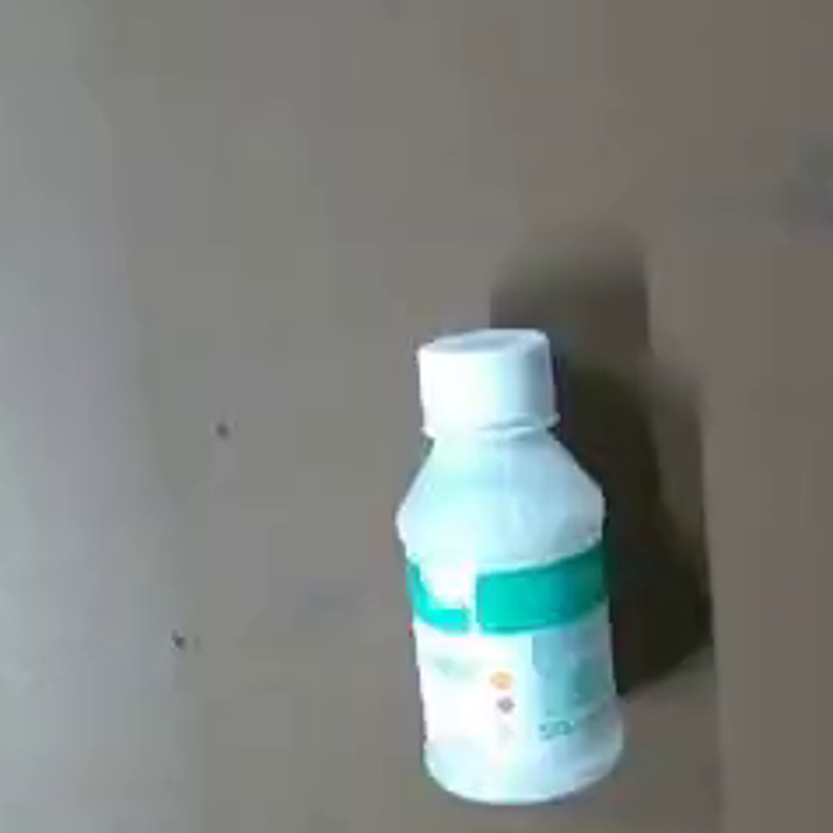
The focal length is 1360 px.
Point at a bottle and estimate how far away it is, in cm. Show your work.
Pixel: (498, 519)
Edge pixels: (486, 330), (523, 804)
Apparent size = √((523 - 486)² + (804 - 330)²) = 475 px
Real size ≈ 10.3 cm
Depth = focal length · real size / apparent size = 1360 · 10.3 / 475 = 29.5 cm
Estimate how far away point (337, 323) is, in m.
0.320
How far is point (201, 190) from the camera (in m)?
0.315
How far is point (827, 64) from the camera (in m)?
0.298
